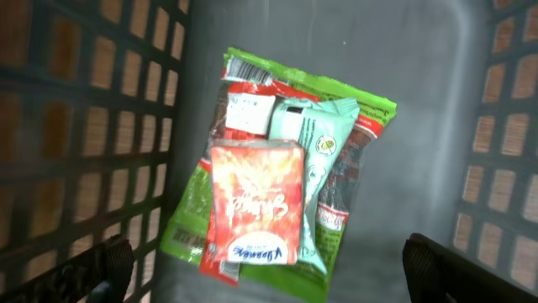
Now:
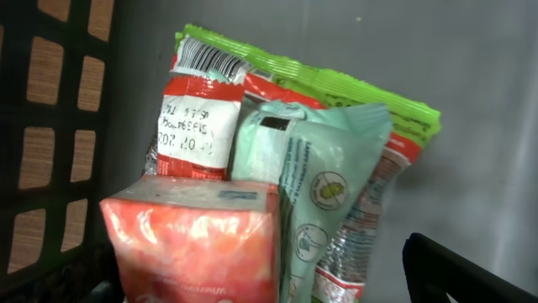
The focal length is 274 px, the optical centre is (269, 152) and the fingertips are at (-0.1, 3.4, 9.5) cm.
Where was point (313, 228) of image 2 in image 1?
[318, 166]
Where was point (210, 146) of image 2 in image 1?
[258, 122]
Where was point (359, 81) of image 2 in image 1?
[344, 84]
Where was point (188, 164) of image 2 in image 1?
[244, 132]
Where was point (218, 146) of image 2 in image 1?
[263, 121]
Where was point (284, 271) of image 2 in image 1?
[304, 187]
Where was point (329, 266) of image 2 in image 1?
[326, 200]
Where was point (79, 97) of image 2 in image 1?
[165, 98]
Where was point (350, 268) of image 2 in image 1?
[339, 202]
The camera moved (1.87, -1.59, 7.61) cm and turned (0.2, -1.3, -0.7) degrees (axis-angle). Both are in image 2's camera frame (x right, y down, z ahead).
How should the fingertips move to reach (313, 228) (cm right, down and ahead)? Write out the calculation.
Match in image 1: (318, 166)
Lens distortion: small
With the camera's turn undone = (318, 166) rotated by (-0.2, 1.3, 0.7) degrees = (324, 168)
Disparity in y = 168 - 228 = -60 px
Pixels from centre = 168 - 152 = 16 px
Depth = (focal length * move down - pixels from centre * move ahead) / disparity = (274 * (-1.59) - 16 * 7.61) / (-60) = (-435.66 - 121.76) / (-60) = -557.42 / (-60) = 9.3 cm
Right of the camera = (x - centre x) * depth / focal length = (313 - 269) * 9.3 / 274 = 1.5 cm
Down from the camera = (y - centre y) * depth / focal length = (228 - 152) * 9.3 / 274 = 2.6 cm
Offset = (right, down, depth) - fingertips = (1.5, 2.6, 9.3) - (-0.1, 3.4, 9.5) = (1.6, -0.8, -0.2) cm
Between the fingers? yes
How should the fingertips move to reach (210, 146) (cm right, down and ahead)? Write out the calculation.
Match in image 1: (258, 122)
Lens distortion: small
With the camera's turn undone = (258, 122) rotated by (-0.2, 1.3, 0.7) degrees = (265, 123)
Disparity in x = 265 - 210 = 55 px
Pixels from centre = 265 - 269 = -4 px
Depth = (focal length * move right - pixels from centre * move ahead) / disparity = (274 * 1.87 - (-4) * 7.61) / 55 = (512.38 - (-30.44)) / 55 = 542.82 / 55 = 9.9 cm
Right of the camera = (x - centre x) * depth / focal length = (210 - 269) * 9.9 / 274 = -2.1 cm
Down from the camera = (y - centre y) * depth / focal length = (146 - 152) * 9.9 / 274 = -0.2 cm
Offset = (right, down, depth) - fingertips = (-2.1, -0.2, 9.9) - (-0.1, 3.4, 9.5) = (-2.0, -3.6, 0.4) cm
Between the fingers? no
